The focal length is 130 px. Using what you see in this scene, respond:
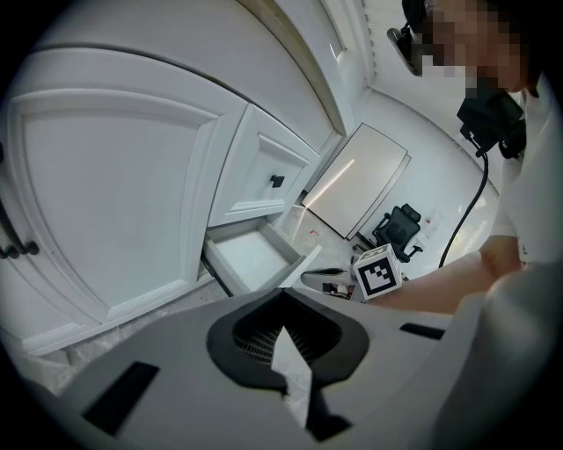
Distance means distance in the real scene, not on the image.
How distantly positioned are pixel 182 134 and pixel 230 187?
0.121 metres

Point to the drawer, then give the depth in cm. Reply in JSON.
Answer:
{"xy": [250, 256], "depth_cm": 43.8}

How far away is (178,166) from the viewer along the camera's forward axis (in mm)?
137

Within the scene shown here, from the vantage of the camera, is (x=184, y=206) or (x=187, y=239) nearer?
(x=184, y=206)

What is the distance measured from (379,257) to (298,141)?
0.901 feet

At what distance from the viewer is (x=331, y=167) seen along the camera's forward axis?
2122 millimetres

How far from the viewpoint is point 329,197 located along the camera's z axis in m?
2.136

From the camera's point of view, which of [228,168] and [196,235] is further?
[196,235]

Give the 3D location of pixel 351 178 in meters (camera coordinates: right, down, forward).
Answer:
(1.136, -0.761, 1.983)

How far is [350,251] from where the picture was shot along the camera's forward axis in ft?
5.820

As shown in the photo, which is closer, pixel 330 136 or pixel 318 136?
pixel 318 136

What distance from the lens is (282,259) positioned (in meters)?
0.497

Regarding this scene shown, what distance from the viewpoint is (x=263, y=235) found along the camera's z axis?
54.1 centimetres

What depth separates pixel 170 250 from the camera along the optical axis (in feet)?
0.690

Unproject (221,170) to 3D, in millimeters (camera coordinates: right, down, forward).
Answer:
(-98, -86, 192)

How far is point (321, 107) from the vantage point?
238 mm

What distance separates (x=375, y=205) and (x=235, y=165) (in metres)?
2.304

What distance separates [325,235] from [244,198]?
161.2cm
